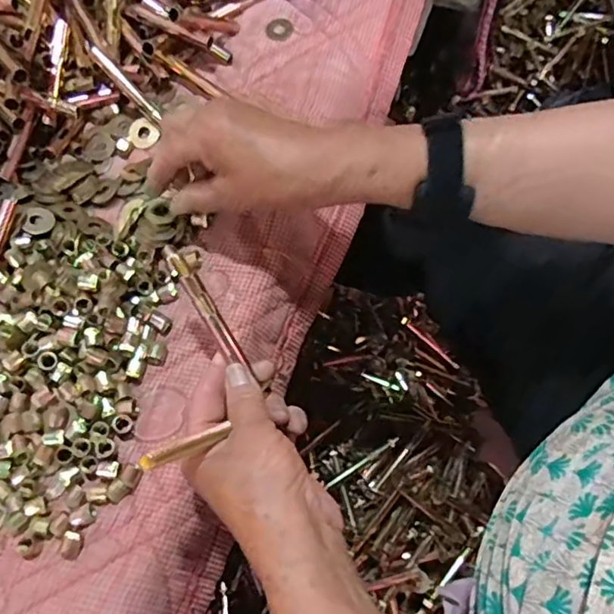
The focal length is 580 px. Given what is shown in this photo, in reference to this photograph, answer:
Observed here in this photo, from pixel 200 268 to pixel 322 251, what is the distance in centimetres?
10.2

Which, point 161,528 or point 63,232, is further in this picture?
point 63,232

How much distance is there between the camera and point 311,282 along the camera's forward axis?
0.466 metres

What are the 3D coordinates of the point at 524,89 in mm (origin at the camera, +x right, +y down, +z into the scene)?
(374, -372, 1034)

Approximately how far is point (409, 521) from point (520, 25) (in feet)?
2.882

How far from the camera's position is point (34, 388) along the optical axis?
382mm

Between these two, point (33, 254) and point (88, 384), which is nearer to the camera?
point (88, 384)

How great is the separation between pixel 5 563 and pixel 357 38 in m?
0.498

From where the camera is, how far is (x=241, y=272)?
0.432 m

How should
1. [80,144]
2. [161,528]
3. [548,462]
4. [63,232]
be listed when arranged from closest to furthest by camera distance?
[161,528]
[548,462]
[63,232]
[80,144]

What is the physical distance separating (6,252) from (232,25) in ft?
0.948

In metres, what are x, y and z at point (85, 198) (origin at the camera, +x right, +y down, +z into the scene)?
(-0.180, -0.087, 0.474)

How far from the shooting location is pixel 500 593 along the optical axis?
35.7 cm

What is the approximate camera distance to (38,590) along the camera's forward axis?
33.7 cm

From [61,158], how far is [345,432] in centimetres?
40.4

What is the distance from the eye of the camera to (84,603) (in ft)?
1.080

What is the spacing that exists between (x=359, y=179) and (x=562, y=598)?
0.268 metres

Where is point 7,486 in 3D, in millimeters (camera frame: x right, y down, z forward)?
(-193, 116, 363)

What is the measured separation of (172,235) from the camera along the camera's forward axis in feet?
1.448

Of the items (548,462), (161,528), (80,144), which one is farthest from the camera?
(80,144)

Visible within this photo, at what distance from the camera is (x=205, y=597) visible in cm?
37.9

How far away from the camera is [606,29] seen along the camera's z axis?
1.006 m

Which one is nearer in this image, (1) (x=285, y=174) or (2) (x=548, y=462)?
(1) (x=285, y=174)
